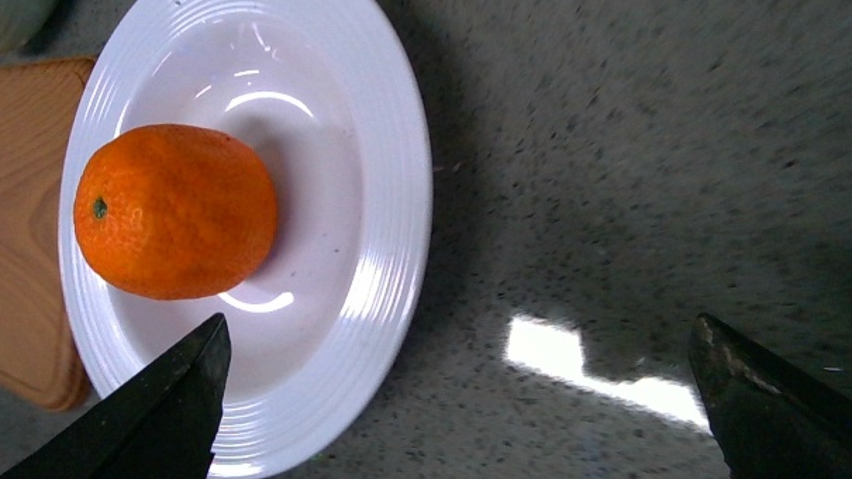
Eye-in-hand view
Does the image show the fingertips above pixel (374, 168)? No.
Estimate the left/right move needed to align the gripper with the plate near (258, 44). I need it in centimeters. Left by 7 centimeters.
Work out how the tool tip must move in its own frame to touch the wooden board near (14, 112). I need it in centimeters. Left by 27 centimeters, down by 6 centimeters, forward by 27 centimeters.
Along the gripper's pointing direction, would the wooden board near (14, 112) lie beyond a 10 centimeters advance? Yes.
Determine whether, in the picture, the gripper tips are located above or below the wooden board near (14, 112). Below.
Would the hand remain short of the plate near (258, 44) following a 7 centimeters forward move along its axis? Yes.
